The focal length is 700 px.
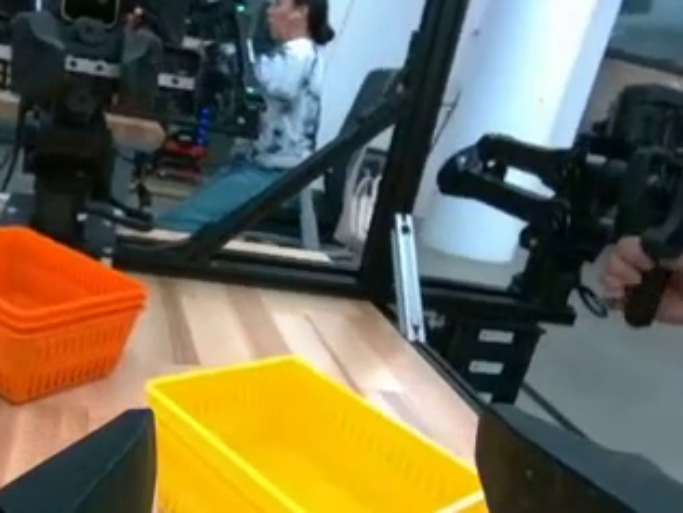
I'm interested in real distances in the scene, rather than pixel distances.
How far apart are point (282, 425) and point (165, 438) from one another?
90 millimetres

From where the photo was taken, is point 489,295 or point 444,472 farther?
point 489,295

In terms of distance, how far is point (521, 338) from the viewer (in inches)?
36.50

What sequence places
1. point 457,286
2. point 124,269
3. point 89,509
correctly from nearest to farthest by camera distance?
1. point 89,509
2. point 124,269
3. point 457,286

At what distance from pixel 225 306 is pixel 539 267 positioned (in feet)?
1.46

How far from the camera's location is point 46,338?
1.373ft

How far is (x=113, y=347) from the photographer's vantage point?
0.48m

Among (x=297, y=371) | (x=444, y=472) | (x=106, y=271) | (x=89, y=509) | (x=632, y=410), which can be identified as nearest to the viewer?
(x=89, y=509)

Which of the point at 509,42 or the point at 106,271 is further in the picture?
the point at 509,42

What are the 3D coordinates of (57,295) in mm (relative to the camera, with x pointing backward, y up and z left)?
(-498, -29, 211)

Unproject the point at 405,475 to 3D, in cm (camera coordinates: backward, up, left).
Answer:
(-38.0, -11.9, -3.4)

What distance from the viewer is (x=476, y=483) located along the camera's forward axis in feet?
1.16

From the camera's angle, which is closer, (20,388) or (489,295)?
(20,388)

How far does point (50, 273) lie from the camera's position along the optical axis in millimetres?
496

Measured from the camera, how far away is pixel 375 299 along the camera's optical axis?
0.85 m

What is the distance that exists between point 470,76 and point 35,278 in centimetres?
547.3

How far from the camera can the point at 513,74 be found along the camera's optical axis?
5463 mm

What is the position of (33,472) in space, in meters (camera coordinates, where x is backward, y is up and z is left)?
(-0.075, -0.025, 0.035)

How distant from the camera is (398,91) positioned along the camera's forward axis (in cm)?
79.0

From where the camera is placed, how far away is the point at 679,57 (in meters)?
5.38

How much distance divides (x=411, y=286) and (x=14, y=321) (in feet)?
1.55

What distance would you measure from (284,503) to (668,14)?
19.080 ft

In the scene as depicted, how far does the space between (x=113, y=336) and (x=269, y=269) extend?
35.0cm
